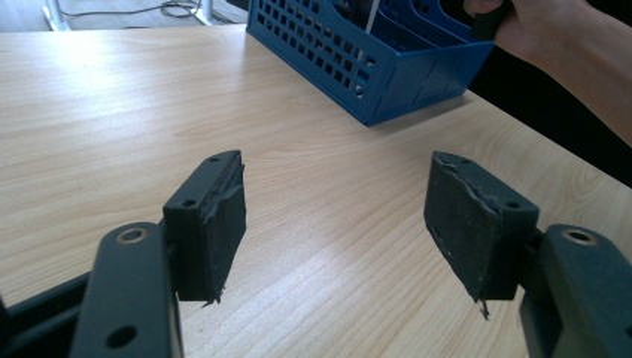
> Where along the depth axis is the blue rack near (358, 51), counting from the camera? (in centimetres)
35.0 centimetres
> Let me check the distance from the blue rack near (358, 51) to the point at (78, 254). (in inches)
12.1 inches
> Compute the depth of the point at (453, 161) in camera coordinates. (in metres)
0.095 metres
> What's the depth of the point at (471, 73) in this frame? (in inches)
18.9 inches
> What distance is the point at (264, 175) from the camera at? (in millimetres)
273 millimetres
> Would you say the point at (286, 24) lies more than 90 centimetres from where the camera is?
no
